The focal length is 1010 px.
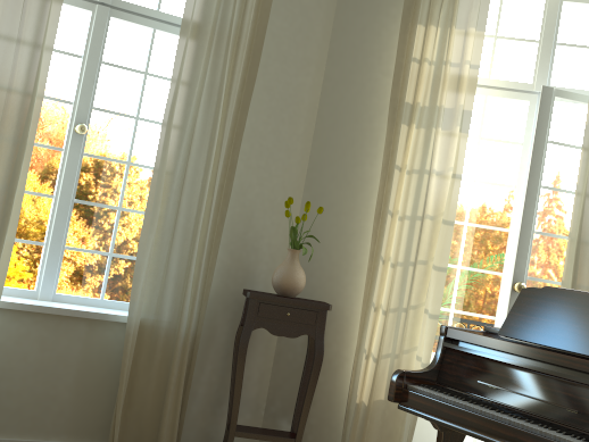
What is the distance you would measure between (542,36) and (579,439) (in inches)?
131

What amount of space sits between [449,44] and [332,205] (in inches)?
50.4

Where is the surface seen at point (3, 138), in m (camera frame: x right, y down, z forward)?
(-1.56, -0.45, 5.55)

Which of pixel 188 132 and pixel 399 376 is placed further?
pixel 188 132

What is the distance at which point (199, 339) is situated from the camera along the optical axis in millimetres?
6161

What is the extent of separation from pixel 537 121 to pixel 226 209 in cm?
201

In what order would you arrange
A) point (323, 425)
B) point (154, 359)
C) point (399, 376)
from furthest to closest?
point (323, 425)
point (154, 359)
point (399, 376)

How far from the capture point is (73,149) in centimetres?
623

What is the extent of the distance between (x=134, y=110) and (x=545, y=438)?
3.49 meters

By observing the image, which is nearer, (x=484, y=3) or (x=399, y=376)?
(x=399, y=376)

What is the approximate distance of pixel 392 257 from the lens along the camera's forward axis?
621cm

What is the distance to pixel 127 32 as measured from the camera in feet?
20.9

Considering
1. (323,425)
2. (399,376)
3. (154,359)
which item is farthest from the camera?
(323,425)

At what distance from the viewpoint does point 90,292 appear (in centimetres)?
636

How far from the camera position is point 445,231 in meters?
6.16

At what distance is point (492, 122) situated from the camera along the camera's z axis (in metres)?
6.63

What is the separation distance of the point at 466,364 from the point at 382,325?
1318 mm

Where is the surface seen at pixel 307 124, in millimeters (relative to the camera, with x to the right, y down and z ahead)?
(87, -637, 6633)

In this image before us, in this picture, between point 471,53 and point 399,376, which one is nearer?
point 399,376

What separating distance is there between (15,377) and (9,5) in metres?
2.08

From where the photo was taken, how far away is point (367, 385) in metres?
6.20

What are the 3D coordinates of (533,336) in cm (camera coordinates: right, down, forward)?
(110, 53, 460)

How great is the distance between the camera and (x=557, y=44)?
6534 millimetres
